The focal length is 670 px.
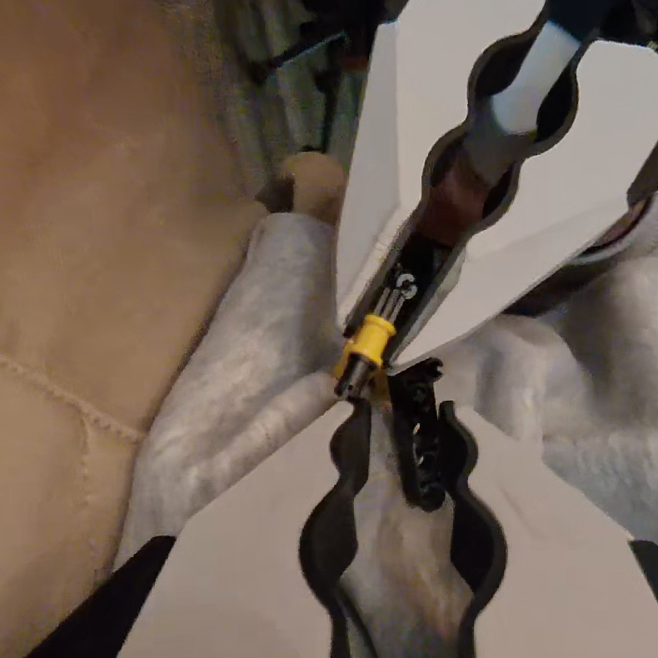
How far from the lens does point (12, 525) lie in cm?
10.8

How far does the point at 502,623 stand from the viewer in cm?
7.3

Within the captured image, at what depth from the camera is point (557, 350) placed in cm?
20.6

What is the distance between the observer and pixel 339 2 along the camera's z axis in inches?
90.49

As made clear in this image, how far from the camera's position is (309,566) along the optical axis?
87mm

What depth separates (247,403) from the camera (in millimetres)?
140

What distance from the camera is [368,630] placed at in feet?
0.429

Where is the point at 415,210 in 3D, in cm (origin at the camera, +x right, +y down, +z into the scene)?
(1.7, -2.0, 13.3)

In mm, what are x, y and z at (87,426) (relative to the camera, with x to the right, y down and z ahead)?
(-42, 19, 124)

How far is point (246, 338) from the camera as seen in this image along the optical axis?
154mm

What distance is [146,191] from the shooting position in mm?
186
